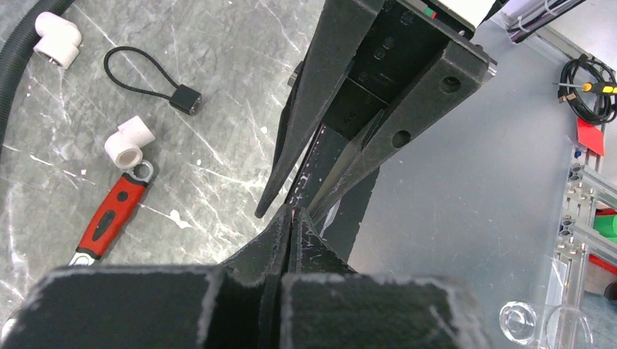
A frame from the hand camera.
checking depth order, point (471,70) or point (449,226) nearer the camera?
point (471,70)
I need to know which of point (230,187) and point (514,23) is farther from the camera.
point (514,23)
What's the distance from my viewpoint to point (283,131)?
20.3 centimetres
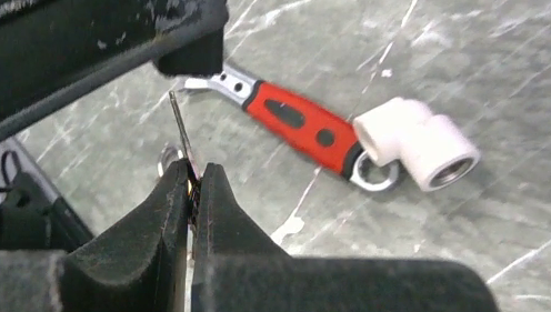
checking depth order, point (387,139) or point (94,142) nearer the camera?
point (387,139)
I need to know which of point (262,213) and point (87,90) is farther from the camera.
point (262,213)
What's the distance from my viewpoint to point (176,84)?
45.2 centimetres
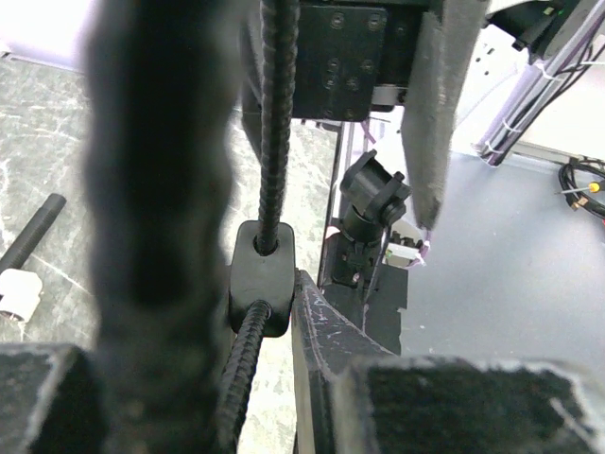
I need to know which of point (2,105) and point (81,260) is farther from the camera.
point (2,105)
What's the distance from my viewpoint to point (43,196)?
58.5 centimetres
